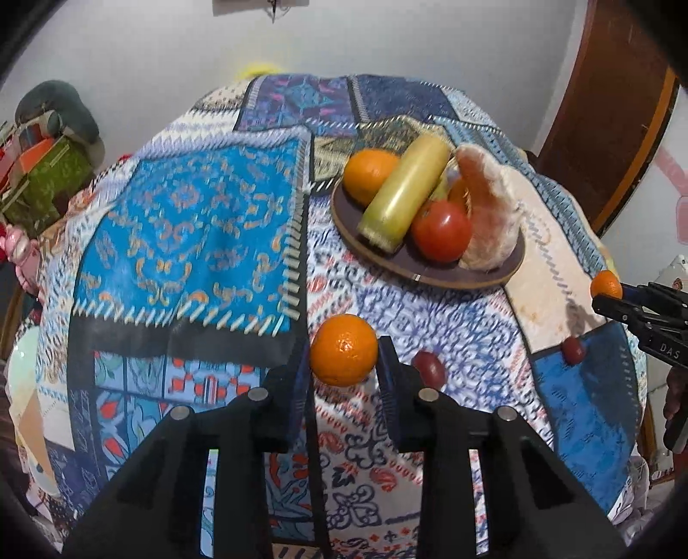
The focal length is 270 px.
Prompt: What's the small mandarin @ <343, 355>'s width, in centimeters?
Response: 2.9 cm.

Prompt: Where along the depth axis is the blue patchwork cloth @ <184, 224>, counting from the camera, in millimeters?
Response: 203 mm.

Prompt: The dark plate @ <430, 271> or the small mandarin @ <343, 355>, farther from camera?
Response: The dark plate.

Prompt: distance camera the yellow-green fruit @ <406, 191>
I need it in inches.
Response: 7.5 in.

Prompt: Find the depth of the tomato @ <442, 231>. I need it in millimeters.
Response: 182 mm.

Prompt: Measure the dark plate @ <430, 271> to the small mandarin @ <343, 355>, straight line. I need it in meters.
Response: 0.120 m.

